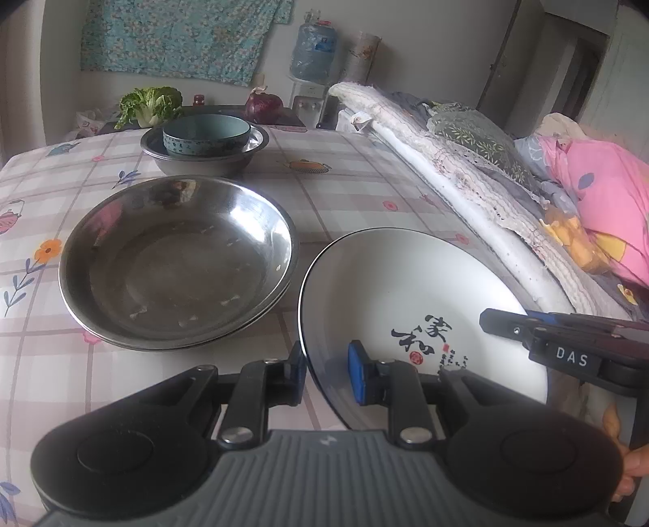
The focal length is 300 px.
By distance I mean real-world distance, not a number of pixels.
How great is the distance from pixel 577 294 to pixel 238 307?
15.57 inches

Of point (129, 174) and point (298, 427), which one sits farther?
point (129, 174)

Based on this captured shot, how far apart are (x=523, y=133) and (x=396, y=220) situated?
355.8 cm

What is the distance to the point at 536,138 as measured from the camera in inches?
25.85

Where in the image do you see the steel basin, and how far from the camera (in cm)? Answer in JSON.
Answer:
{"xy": [203, 162], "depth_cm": 29.6}

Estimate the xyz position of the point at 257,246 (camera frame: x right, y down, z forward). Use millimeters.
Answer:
(-62, -26, 265)

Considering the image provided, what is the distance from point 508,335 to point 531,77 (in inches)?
140.62

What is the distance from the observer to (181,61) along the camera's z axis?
1428mm

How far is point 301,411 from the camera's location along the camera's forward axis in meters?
0.18

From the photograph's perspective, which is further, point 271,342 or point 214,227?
point 214,227

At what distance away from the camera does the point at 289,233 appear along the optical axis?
0.24 meters

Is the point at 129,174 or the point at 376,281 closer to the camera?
the point at 376,281

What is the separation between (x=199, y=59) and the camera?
4.832 ft

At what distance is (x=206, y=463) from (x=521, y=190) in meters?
0.64

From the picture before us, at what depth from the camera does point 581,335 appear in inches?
5.11

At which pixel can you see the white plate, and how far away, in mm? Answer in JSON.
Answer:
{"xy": [405, 300], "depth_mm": 210}

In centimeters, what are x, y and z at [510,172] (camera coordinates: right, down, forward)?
(40.8, -22.9, 55.6)

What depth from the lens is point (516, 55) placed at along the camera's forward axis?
1.79 m

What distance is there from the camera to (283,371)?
0.333ft
